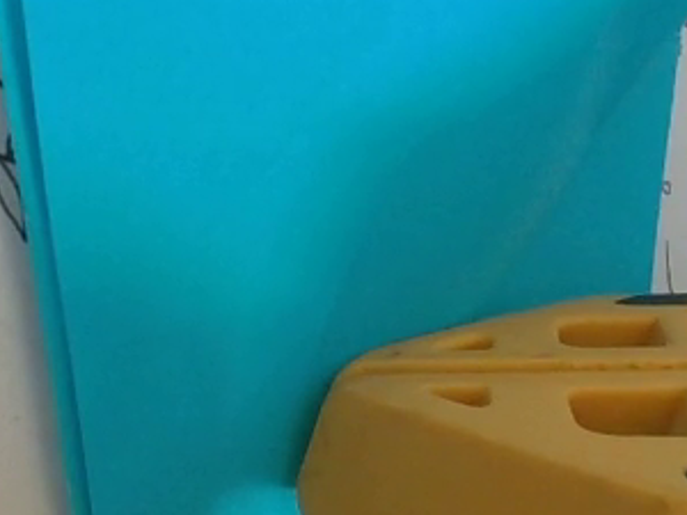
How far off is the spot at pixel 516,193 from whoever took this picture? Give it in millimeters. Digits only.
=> 106
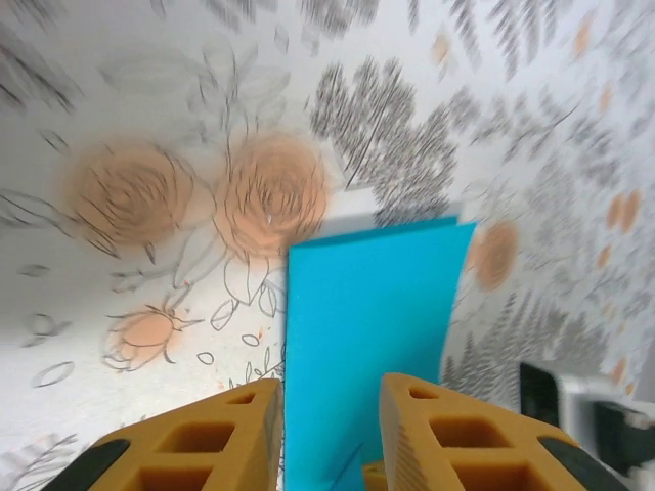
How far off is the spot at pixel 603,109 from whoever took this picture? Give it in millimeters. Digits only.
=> 265
